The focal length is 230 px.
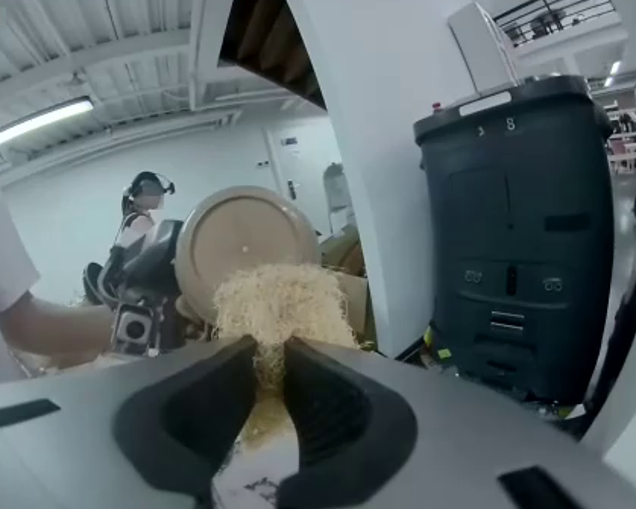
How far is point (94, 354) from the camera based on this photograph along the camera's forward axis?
209 millimetres

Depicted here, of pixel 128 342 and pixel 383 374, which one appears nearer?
pixel 383 374

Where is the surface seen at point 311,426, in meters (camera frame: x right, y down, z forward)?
(0.000, 0.074, 0.089)

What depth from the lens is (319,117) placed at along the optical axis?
363.5 cm

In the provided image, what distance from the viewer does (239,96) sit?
235.2cm

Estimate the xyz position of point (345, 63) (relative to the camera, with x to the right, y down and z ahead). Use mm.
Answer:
(131, -699, 693)

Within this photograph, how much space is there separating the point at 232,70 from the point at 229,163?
147.6 cm

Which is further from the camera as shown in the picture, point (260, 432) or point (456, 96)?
point (456, 96)

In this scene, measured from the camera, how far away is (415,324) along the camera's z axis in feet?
3.33

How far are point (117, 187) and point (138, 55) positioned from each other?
1910mm

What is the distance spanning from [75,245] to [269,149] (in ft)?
10.50

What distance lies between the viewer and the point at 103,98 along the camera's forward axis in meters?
1.43

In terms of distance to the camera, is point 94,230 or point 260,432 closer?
point 260,432

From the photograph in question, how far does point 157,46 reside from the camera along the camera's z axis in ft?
3.56

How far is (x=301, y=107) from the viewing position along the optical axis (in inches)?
135.56

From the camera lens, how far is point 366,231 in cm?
87.2

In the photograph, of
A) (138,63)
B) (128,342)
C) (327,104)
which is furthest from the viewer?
(138,63)

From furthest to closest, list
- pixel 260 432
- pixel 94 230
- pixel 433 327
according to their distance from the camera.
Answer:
pixel 94 230, pixel 433 327, pixel 260 432

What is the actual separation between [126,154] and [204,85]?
1.54 meters

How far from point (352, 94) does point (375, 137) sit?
0.18m

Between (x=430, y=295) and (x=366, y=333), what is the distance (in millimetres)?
334

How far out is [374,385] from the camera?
72 millimetres

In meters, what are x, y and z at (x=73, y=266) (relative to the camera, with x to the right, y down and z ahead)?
(-3.209, 0.274, 2.041)
